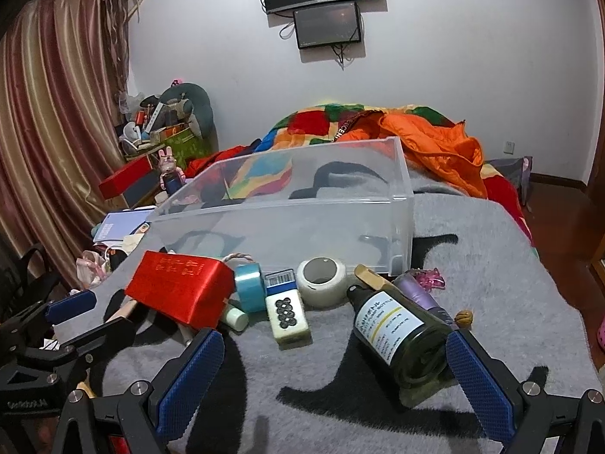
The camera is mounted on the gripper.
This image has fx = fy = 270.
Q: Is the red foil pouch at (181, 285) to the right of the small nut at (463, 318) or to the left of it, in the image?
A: left
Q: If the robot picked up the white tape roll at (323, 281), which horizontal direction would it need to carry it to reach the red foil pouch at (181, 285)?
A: left
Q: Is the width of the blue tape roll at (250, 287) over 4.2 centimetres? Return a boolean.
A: False
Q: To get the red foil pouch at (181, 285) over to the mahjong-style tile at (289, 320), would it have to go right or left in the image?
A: right
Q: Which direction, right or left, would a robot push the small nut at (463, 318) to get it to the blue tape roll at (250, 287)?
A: left
